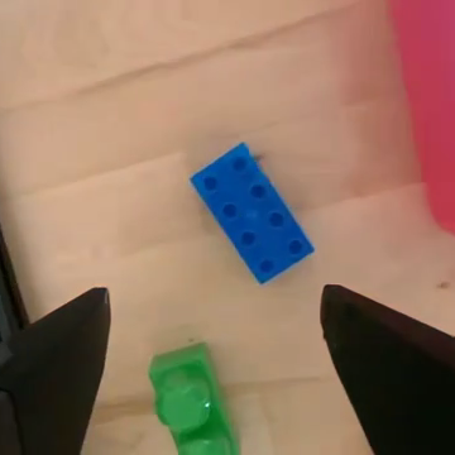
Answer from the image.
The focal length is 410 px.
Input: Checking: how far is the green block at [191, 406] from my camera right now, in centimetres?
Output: Approximately 20 cm.
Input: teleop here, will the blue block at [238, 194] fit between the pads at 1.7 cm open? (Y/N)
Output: N.
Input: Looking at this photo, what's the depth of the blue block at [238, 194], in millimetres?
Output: Approximately 198 mm.
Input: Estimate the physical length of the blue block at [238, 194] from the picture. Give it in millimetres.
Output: Approximately 63 mm.
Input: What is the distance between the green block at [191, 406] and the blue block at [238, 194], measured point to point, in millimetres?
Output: Approximately 105 mm.
